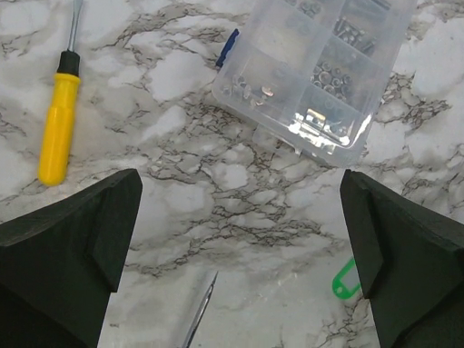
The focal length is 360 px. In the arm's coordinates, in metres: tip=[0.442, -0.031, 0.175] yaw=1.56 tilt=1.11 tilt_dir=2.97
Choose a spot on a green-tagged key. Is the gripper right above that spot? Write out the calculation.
Green-tagged key: at (347, 282)
Spot straight below the gripper: (192, 194)
Error right in the picture ≈ 0.144 m
Error up in the picture ≈ -0.078 m
Picture right, in the arm's axes = (cos(yaw), sin(yaw)) = (cos(1.56), sin(1.56)) = (0.011, 1.000)
Picture up, in the arm's axes = (-sin(yaw), cos(yaw)) = (-1.000, 0.011)
Move = error right × picture right + error up × picture up = 0.144 × (0.011, 1.000) + (-0.078) × (-1.000, 0.011) = (0.080, 0.143) m
Goal = tip + move = (0.442, -0.031) + (0.080, 0.143) = (0.522, 0.112) m
Distance to move = √(0.080² + 0.143²) = 0.164 m
Lined up (within 0.02 m)? 0.164 ≥ 0.02, so no
